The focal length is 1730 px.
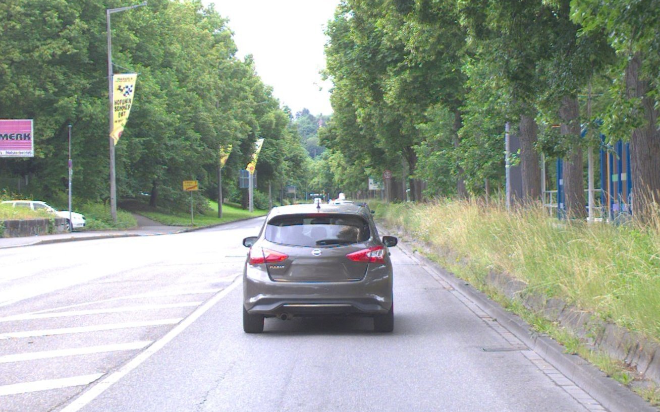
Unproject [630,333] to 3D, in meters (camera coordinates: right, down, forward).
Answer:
(2.68, 1.13, 15.37)

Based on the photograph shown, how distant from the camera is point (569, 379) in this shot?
1504cm

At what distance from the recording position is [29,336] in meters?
19.6

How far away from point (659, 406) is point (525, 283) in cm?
1330

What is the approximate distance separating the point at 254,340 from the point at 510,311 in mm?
4360

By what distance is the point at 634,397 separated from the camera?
40.9 ft

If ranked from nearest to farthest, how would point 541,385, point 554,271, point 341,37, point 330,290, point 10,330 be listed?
point 541,385, point 330,290, point 10,330, point 554,271, point 341,37

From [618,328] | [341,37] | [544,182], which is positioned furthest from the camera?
[341,37]

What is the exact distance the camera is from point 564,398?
13.6m

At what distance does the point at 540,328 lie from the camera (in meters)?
19.0

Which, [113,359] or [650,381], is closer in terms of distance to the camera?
[650,381]

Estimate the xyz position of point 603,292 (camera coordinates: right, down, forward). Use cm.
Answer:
(279, 88, 1756)

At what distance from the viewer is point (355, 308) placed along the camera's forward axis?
19.1m

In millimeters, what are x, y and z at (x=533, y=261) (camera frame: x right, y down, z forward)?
(2951, 802, 25107)

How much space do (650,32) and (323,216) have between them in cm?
429

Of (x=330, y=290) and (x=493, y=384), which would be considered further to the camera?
(x=330, y=290)

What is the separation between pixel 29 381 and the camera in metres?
14.7

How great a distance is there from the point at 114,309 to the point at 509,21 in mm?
10580

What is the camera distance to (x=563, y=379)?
15.0m

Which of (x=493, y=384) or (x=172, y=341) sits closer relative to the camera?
(x=493, y=384)

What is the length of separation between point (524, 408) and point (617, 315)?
11.8 ft

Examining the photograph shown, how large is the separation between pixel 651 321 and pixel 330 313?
17.0 ft

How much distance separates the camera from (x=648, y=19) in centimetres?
1869
